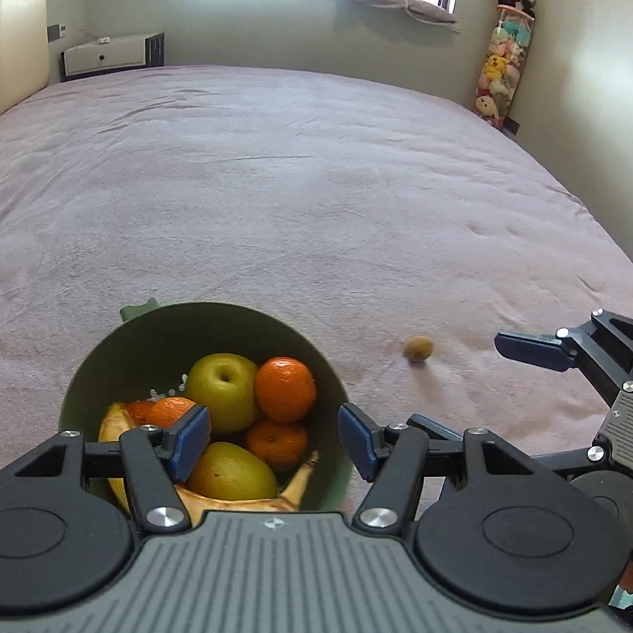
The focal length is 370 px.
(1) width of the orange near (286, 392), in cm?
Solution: 4.3 cm.
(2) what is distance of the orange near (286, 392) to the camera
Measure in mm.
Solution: 249 mm.
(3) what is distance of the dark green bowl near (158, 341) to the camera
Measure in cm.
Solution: 28.1 cm.
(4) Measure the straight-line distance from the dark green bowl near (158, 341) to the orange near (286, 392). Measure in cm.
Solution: 11.0 cm.
